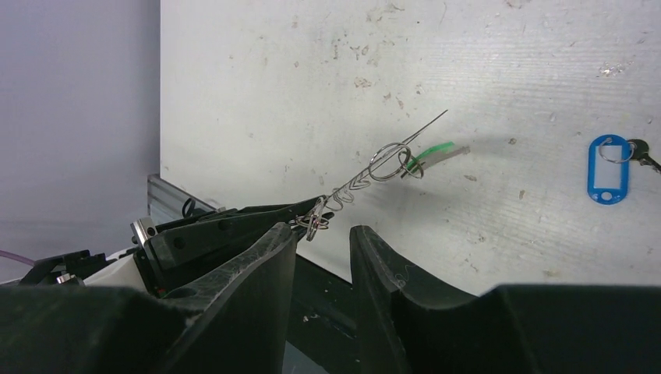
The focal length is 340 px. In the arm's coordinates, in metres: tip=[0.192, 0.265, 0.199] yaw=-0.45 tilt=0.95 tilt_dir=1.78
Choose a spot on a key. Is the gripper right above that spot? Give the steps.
Key: pixel (641, 151)
Going straight down, the gripper lands at: (468, 177)
Error right in the image ≈ 0.111 m
Error up in the image ≈ 0.028 m
Image right, in the arm's axes = (cos(yaw), sin(yaw)) = (cos(-0.45), sin(-0.45)) = (0.900, -0.435)
Image up, in the arm's axes = (-sin(yaw), cos(yaw)) = (0.435, 0.900)
Move = error right * image right + error up * image up = 0.111 * (0.900, -0.435) + 0.028 * (0.435, 0.900) = (0.112, -0.023) m
New position = tip + move = (0.192, 0.265) + (0.112, -0.023) = (0.304, 0.242) m
Length of the move = sqrt(0.112^2 + (-0.023)^2) = 0.114 m
Lined up (within 0.02 m)? 0.114 >= 0.02, so no
